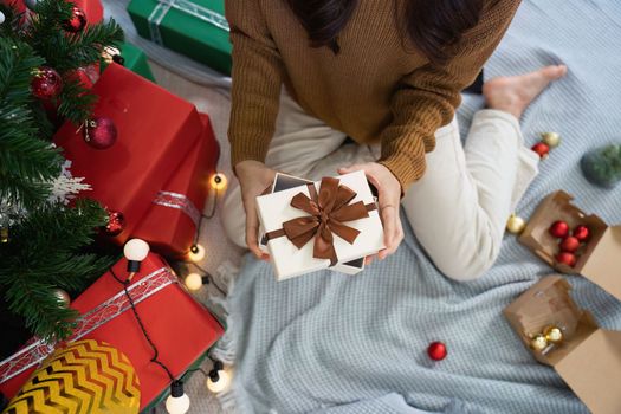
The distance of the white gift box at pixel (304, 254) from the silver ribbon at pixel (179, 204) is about 521 mm.
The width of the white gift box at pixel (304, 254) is 186 mm.
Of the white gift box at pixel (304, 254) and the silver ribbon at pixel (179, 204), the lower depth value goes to the white gift box.
